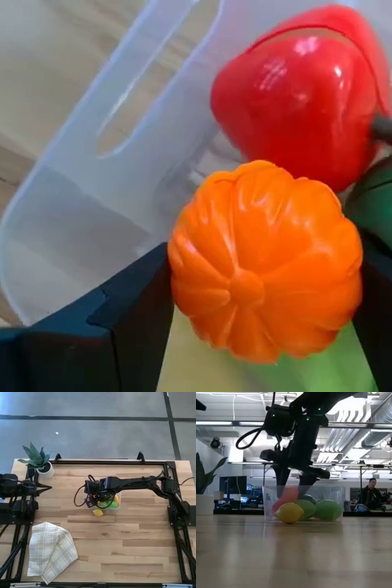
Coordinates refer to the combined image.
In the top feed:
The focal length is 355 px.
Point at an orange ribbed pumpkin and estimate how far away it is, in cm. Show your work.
Pixel: (265, 258)
Endpoints: (175, 229), (359, 301)
Span in the image = sqrt((359 - 175)^2 + (301 - 229)^2) = 198 px
Real span ≈ 4.8 cm
Depth = focal length * real span / span in the image = 355 * 4.8 / 198 = 8.6 cm
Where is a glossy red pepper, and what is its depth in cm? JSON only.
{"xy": [305, 94], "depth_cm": 9.9}
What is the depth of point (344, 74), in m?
0.097
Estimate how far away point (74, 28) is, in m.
0.172
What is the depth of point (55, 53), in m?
0.175
